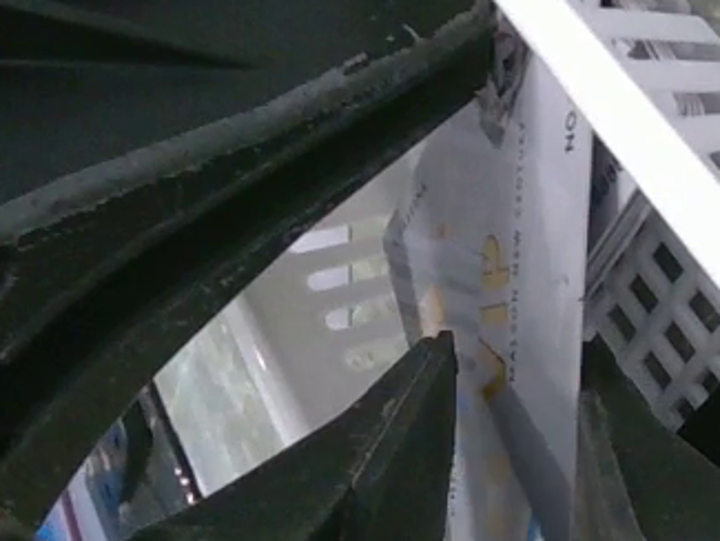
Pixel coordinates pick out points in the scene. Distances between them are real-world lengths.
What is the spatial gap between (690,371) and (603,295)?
2.0 cm

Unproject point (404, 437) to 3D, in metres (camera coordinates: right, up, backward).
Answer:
(0.005, -0.017, -0.102)

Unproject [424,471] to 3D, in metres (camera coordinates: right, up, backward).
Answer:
(0.007, -0.021, -0.103)

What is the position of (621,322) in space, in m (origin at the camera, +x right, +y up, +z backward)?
(0.041, -0.008, -0.147)

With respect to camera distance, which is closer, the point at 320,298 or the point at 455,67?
the point at 455,67

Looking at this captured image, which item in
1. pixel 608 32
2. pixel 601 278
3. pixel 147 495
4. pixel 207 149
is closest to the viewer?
pixel 608 32

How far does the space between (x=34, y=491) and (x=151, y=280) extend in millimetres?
33

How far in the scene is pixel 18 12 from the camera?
13.0 centimetres

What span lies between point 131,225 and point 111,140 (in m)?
0.012

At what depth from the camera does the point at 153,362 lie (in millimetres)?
148

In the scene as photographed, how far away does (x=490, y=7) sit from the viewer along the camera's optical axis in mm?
140

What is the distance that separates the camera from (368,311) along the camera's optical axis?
196mm

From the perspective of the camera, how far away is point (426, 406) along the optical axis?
11.3 cm

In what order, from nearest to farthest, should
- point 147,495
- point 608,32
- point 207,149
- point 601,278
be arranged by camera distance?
1. point 608,32
2. point 207,149
3. point 601,278
4. point 147,495

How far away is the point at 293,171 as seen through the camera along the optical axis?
14.5cm

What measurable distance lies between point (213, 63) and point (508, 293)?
0.057 meters

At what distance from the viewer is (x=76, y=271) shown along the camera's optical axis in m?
0.124

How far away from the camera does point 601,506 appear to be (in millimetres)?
80

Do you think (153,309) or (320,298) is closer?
(153,309)

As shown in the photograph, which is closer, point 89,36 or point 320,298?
point 89,36

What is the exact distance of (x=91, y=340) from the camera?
139 millimetres

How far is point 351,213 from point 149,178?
7.4cm

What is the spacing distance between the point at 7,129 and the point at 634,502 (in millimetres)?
92
